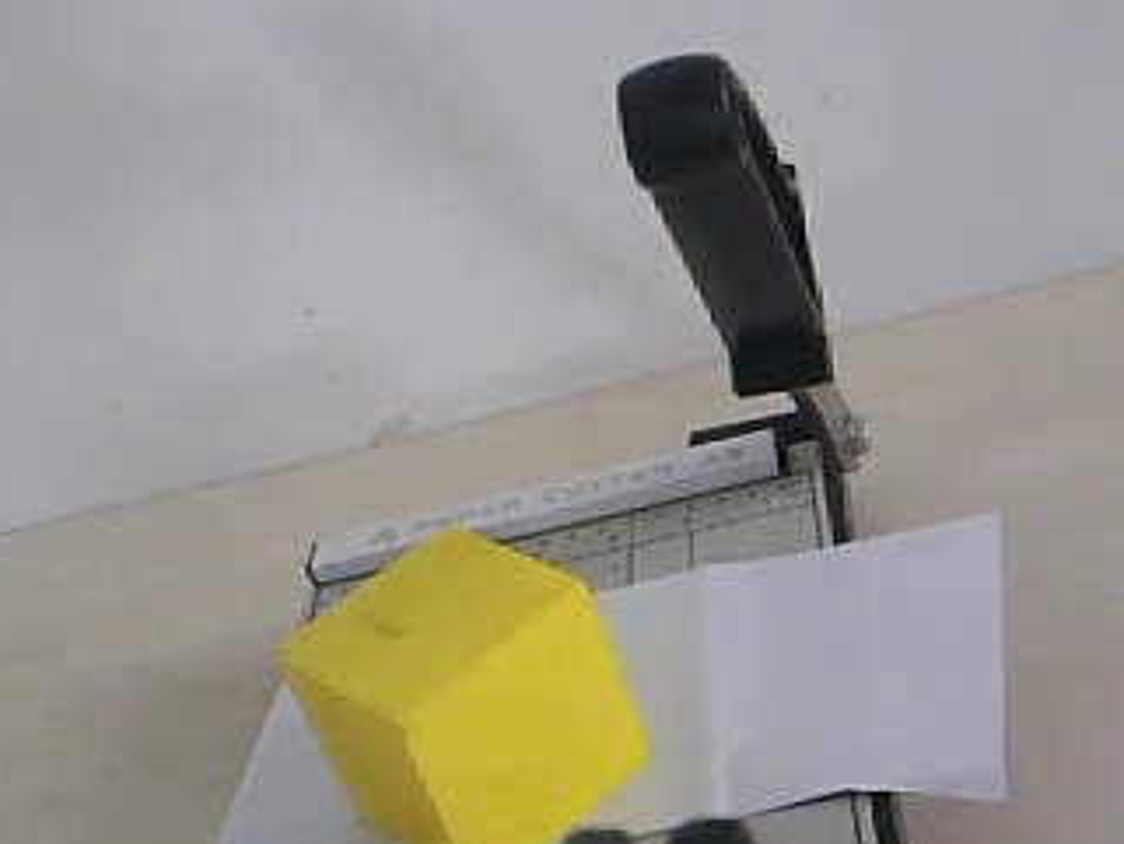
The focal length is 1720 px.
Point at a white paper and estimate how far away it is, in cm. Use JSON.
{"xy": [814, 674], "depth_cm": 46.3}
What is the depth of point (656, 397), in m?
0.693
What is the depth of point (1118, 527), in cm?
53.7
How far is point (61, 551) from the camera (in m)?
0.733
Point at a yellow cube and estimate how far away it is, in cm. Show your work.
Position in the image: (463, 698)
Endpoints: (351, 793), (600, 618)
Apparent span = sqrt((600 - 351)^2 + (793 - 618)^2) = 304 px
Real span: about 7.9 cm
Distance = focal length * real span / apparent span = 1720 * 7.9 / 304 = 44.7 cm
